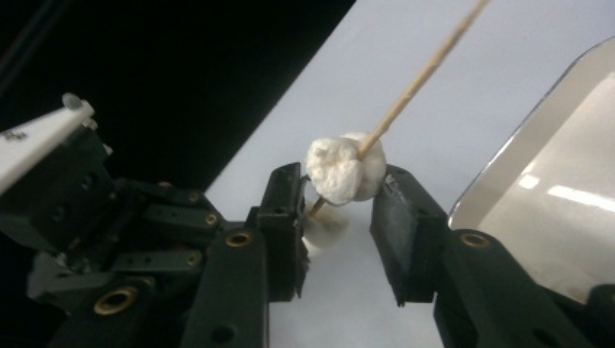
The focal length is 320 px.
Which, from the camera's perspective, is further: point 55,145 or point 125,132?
point 125,132

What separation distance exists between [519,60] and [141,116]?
0.663m

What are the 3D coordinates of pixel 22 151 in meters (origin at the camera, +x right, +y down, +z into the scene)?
(-0.113, -0.009, 0.124)

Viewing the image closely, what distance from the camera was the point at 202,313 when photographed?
0.166 ft

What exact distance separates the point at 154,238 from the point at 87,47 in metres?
0.607

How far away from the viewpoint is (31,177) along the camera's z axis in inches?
4.95

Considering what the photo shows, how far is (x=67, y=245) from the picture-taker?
0.145m

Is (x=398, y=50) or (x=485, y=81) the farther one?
(x=398, y=50)

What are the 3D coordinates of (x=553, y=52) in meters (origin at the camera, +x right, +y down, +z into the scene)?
(0.157, -0.077, 0.199)

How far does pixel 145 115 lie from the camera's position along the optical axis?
65.6cm

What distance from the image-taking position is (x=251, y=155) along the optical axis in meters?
0.425

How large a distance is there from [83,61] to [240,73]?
11.52 inches

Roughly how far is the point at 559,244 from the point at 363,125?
7.04 inches

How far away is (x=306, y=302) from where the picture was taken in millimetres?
232

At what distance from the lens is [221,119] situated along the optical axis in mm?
687

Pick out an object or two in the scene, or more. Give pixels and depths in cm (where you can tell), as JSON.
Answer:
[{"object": "thin wooden skewer", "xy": [421, 76]}, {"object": "soft white marshmallows", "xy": [344, 171], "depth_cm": 8.7}]

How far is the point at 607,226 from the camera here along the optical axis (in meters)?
0.137

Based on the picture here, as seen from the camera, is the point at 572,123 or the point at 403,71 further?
the point at 403,71
